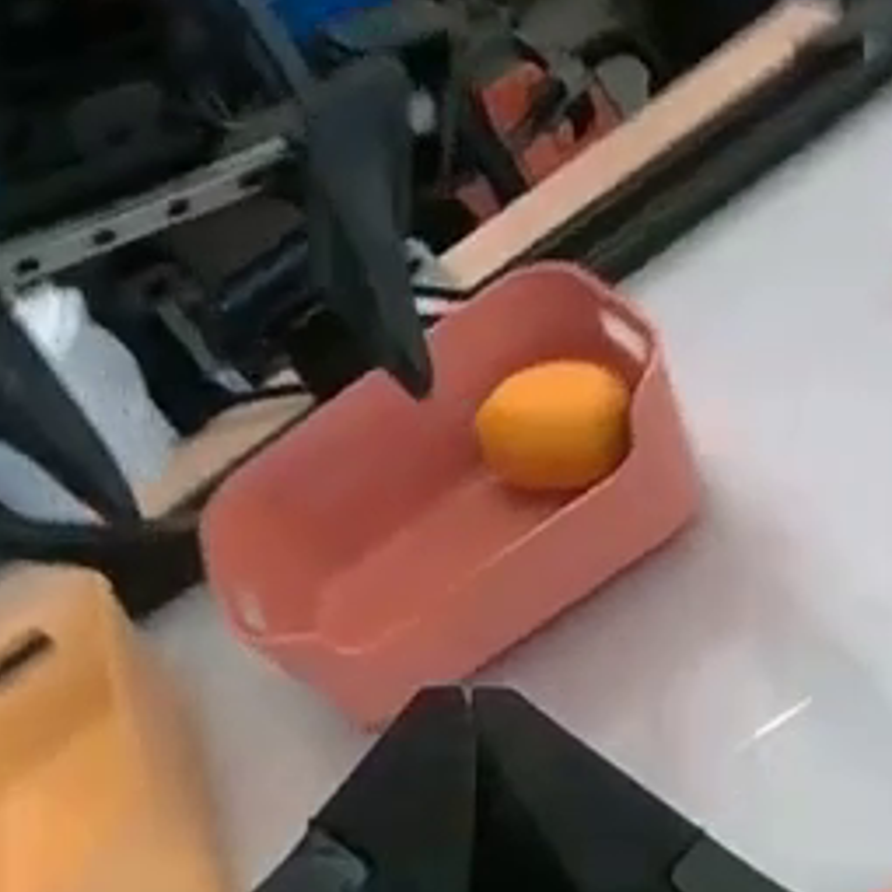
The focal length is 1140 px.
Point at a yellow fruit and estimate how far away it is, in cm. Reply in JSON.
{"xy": [554, 414], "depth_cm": 48.6}
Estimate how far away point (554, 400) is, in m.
0.488
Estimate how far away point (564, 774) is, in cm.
8.4
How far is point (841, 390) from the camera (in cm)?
46.6
